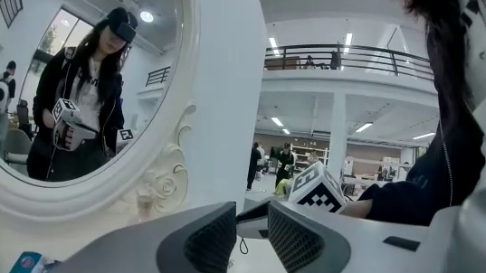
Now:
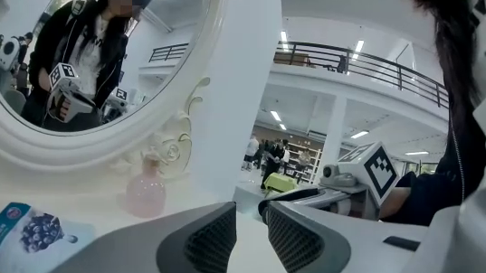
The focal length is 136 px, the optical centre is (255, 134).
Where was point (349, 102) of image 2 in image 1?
[348, 97]
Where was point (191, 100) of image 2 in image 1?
[179, 131]
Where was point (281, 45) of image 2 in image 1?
[272, 51]
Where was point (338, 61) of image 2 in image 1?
[330, 57]
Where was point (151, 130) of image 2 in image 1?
[143, 169]
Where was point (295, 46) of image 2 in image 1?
[285, 50]
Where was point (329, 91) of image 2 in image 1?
[326, 89]
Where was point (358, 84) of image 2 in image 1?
[354, 77]
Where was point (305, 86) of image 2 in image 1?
[301, 88]
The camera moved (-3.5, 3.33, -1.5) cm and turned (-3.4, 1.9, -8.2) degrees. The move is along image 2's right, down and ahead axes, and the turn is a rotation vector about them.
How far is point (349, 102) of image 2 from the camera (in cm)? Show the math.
Match in image 1: (348, 97)
Lens distortion: too large to triangulate
Depth by eye ≈ 237.3 cm
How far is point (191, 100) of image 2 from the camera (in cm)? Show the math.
Match in image 1: (179, 131)
Lens distortion: too large to triangulate
Depth by eye ≈ 34.2 cm
